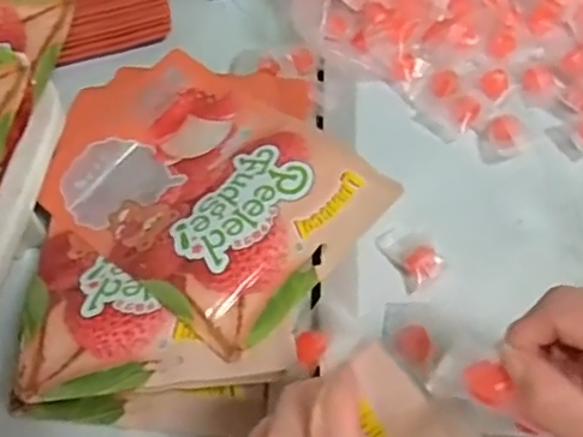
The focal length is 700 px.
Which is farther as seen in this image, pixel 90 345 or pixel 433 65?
pixel 433 65

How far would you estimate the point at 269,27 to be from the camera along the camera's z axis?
0.61 metres

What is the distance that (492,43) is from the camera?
21.95 inches

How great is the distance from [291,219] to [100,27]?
280mm

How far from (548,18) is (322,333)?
1.056 feet

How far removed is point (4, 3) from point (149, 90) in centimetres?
11.6

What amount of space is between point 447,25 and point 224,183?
9.04 inches

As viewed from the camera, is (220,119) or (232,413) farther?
(220,119)

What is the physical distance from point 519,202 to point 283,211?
17.6 cm

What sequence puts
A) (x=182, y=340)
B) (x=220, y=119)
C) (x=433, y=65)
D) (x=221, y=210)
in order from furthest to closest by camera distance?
(x=433, y=65)
(x=220, y=119)
(x=221, y=210)
(x=182, y=340)

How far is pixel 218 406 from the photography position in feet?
1.38

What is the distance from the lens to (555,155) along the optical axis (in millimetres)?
509

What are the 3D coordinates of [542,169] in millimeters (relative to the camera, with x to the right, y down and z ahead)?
(179, -35, 499)

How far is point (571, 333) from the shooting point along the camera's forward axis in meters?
0.29

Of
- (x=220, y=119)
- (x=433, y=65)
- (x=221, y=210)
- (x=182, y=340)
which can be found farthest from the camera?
(x=433, y=65)

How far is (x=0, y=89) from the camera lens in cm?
44.2

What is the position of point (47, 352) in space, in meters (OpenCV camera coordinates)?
(-0.142, 0.078, 0.403)

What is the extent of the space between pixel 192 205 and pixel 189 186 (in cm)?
2.3

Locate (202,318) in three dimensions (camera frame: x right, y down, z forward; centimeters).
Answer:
(-5.1, 5.8, 40.1)

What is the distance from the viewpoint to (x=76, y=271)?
440mm

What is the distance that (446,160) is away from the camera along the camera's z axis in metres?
0.52

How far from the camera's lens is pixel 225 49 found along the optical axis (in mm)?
595

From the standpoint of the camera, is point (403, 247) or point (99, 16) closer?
point (403, 247)
